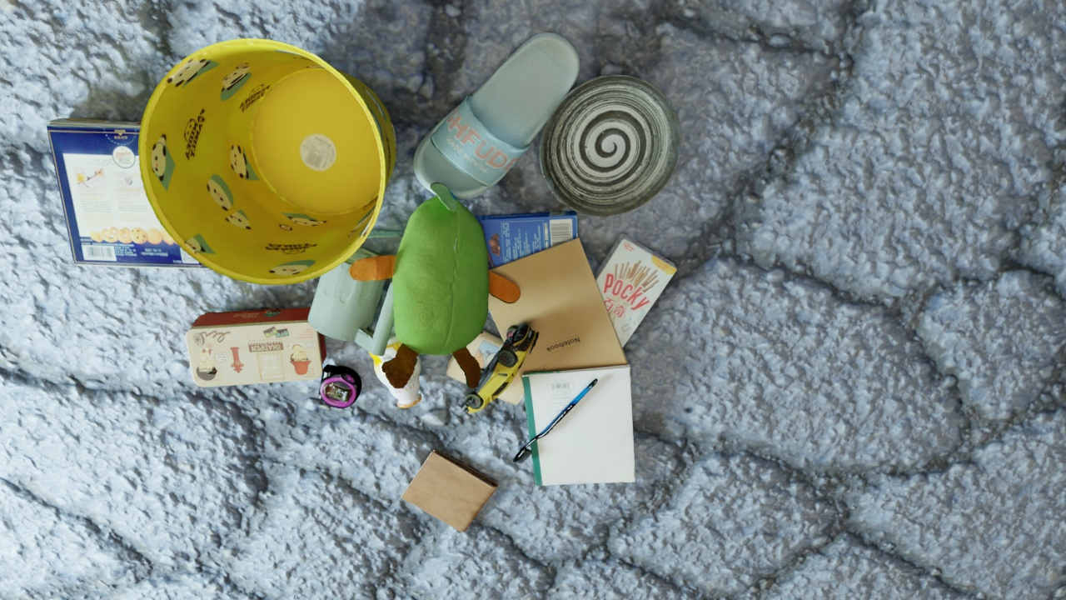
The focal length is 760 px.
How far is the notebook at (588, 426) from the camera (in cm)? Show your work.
Edges: (578, 369), (578, 484)
Actual size across the view ≈ 16.4 cm
Size in the image = 484 - 369 = 115 px
Distance = focal length · actual size / size in the image = 760 · 16.4 / 115 = 108.4 cm
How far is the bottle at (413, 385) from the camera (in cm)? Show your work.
Edges: (368, 352), (407, 408)
Actual size across the view ≈ 9.3 cm
Size in the image = √((407 - 368)² + (408 - 352)²) = 68 px
Distance = focal length · actual size / size in the image = 760 · 9.3 / 68 = 103.9 cm
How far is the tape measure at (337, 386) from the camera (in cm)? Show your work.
Edges: (340, 365), (340, 408)
Actual size across the view ≈ 6.0 cm
Size in the image = 408 - 365 = 43 px
Distance = focal length · actual size / size in the image = 760 · 6.0 / 43 = 106.0 cm
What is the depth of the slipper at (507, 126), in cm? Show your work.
Edges: (424, 188), (573, 47)
Actual size across the view ≈ 24.6 cm
Size in the image = √((573 - 424)² + (188 - 47)²) = 205 px
Distance = focal length · actual size / size in the image = 760 · 24.6 / 205 = 91.2 cm
